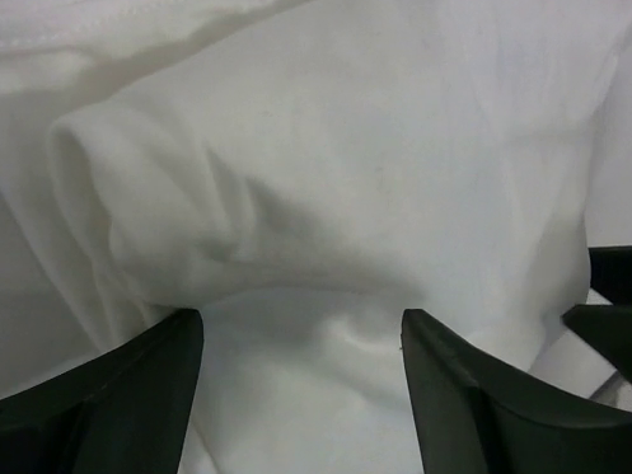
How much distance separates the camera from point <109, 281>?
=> 12.6 centimetres.
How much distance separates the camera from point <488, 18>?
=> 17.5 centimetres.
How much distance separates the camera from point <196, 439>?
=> 15.2 centimetres.
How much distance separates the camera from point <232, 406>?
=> 15.6 centimetres.
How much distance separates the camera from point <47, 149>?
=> 11.2 centimetres.
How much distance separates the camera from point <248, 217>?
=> 13.3 centimetres.
